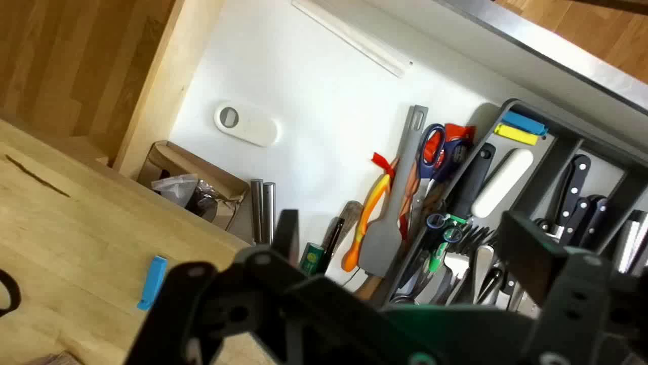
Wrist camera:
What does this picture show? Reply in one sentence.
It shows a view from above of an open white-bottomed drawer holding kitchen utensils and a cutlery tray, next to a wooden worktop, with a black gripper at the bottom.
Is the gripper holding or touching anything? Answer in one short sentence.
The gripper doesn't appear to be holding anything.
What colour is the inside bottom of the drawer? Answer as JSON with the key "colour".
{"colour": "white"}
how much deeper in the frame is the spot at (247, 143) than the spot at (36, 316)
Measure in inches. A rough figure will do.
around 5 inches
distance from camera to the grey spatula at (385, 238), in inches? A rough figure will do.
around 22 inches
